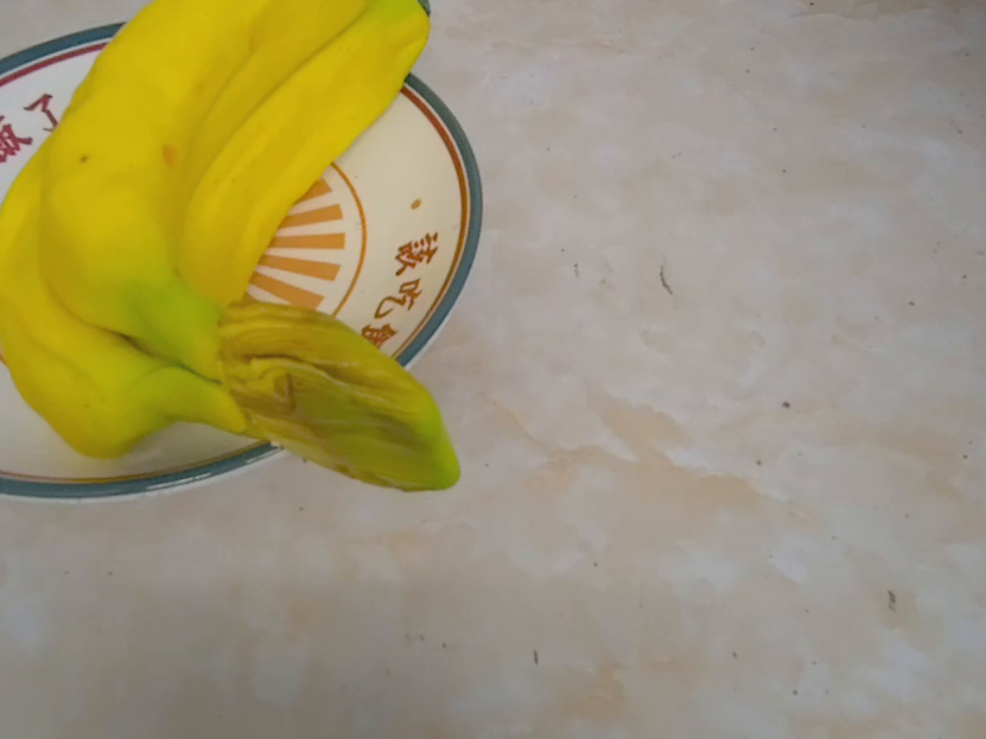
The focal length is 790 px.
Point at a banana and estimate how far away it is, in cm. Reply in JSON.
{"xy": [335, 94], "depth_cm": 24.5}
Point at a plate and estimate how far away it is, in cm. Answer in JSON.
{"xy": [367, 257], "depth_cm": 24.7}
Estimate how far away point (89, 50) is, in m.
0.290
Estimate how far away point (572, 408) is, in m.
0.224
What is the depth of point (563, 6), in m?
0.352
